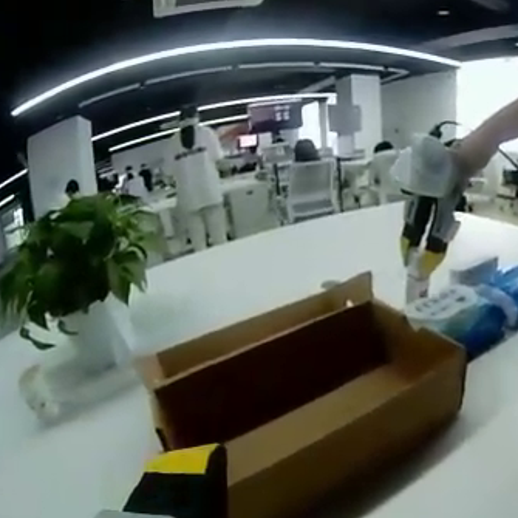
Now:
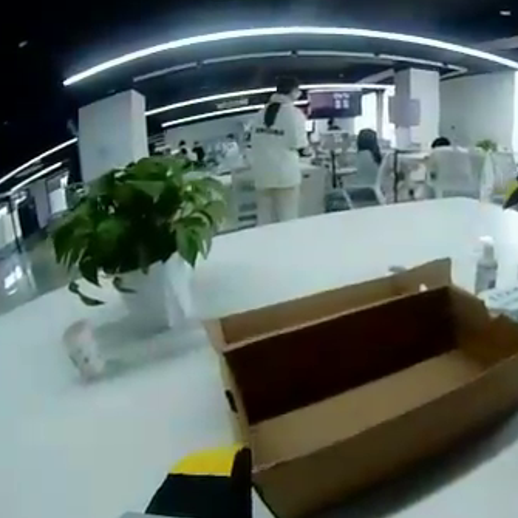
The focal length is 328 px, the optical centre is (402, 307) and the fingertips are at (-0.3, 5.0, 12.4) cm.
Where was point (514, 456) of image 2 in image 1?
[453, 466]
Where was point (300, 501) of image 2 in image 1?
out of view
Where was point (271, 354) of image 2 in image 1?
[203, 386]
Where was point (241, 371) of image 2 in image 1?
[172, 408]
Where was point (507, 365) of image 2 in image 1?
[433, 377]
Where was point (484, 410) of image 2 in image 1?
[415, 423]
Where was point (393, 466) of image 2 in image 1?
[325, 488]
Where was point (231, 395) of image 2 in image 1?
[162, 433]
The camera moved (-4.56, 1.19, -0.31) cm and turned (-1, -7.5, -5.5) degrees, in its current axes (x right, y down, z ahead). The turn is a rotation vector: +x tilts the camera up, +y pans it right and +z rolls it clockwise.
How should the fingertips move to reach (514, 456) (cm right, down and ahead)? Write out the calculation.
In image 1: (453, 466)
Lens distortion: too large to triangulate
Depth ≈ 28.6 cm
Right of the camera ≈ 11.0 cm
Down from the camera ≈ 14.8 cm
From the fingertips = (right, down, depth) - fingertips = (11.0, 14.8, 28.6) - (-0.3, 5.0, 12.4) = (11.3, 9.8, 16.2) cm
Between the fingers? no
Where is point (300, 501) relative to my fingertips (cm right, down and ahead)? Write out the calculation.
In image 1: out of view, so can't triangulate
Depth ≈ 21.3 cm
Right of the camera ≈ -7.9 cm
Down from the camera ≈ 15.1 cm
From the fingertips = (right, down, depth) - fingertips = (-7.9, 15.1, 21.3) - (-0.3, 5.0, 12.4) = (-7.6, 10.1, 8.9) cm
Between the fingers? no
